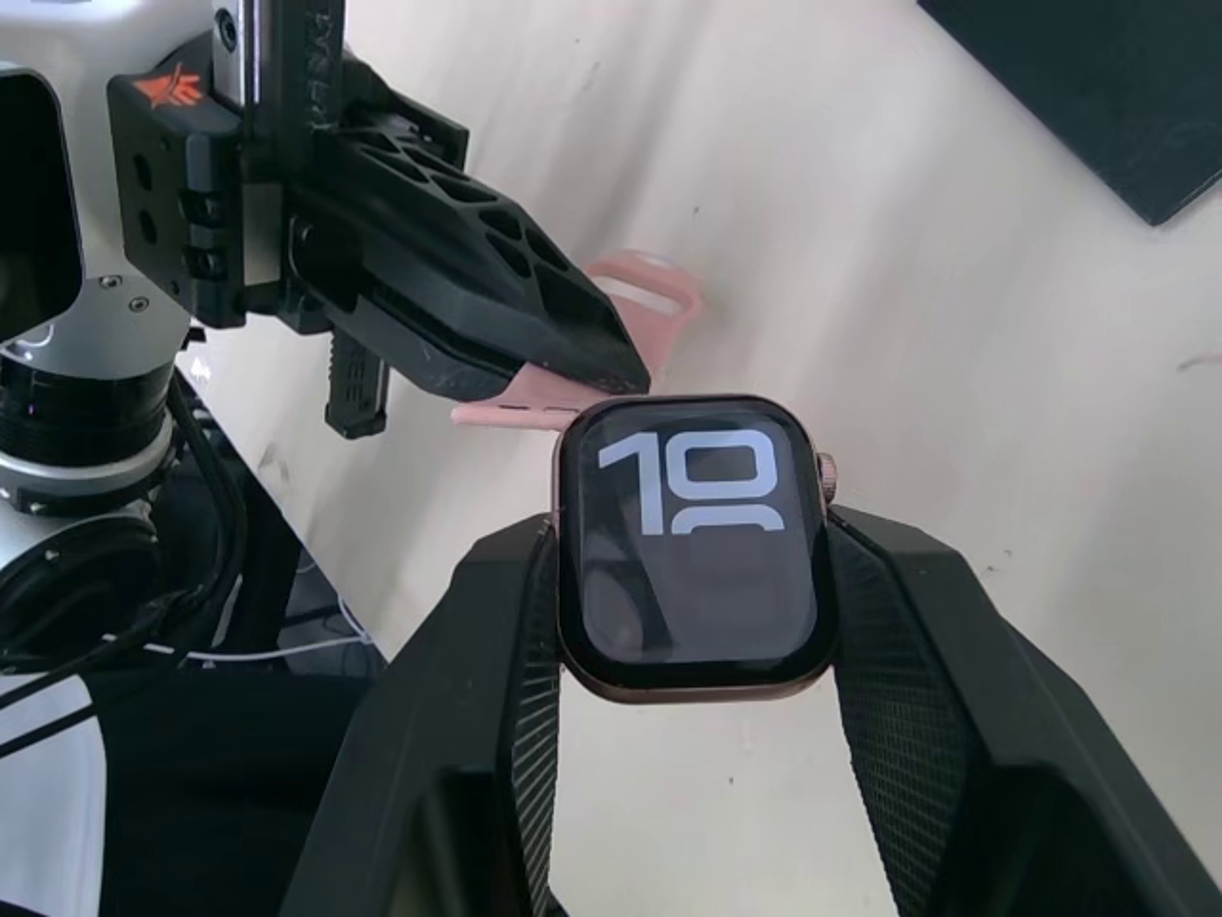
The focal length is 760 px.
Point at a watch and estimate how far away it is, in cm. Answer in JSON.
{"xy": [697, 591], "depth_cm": 9.1}
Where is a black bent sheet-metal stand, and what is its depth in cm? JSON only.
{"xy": [451, 726], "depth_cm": 6.1}
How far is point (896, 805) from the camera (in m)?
0.072
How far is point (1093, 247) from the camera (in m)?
0.146
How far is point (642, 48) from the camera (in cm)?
25.2
